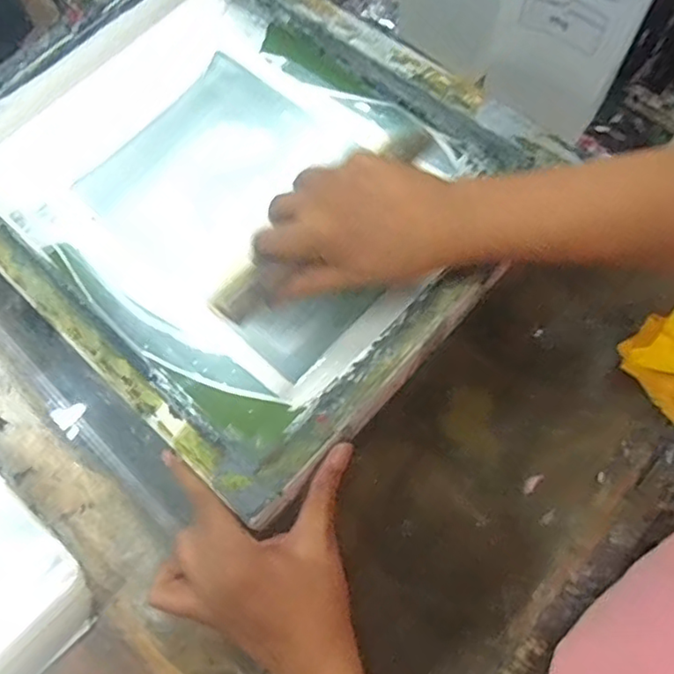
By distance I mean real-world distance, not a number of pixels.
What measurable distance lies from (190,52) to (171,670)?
51.2cm

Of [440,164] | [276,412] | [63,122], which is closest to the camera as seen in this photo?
[276,412]

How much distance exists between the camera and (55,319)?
451mm

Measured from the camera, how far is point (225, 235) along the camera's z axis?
51.8cm

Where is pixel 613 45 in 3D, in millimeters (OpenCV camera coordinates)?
(191, -202, 417)

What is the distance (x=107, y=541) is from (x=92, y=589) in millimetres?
32

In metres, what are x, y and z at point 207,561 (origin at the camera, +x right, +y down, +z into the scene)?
(-0.079, 0.137, 0.384)

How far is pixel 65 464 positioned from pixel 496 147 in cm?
41.2

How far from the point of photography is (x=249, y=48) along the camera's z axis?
57.1 cm

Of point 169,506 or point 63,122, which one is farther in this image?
point 63,122

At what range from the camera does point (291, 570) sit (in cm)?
37.4

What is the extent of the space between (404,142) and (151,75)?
0.28m

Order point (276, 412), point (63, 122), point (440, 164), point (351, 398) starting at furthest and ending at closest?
1. point (63, 122)
2. point (440, 164)
3. point (276, 412)
4. point (351, 398)

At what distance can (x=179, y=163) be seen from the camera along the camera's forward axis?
0.54 metres

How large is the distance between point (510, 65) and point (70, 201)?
1.270ft

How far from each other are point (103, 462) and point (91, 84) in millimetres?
347

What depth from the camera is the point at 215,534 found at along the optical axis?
1.267 ft

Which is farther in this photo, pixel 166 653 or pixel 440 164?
pixel 440 164

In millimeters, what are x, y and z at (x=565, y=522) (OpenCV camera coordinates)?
(161, 130, 437)

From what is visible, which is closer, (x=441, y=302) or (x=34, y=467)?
(x=441, y=302)

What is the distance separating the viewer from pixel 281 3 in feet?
1.77

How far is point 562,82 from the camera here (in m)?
0.47

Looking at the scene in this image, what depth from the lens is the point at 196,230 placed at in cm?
52.0
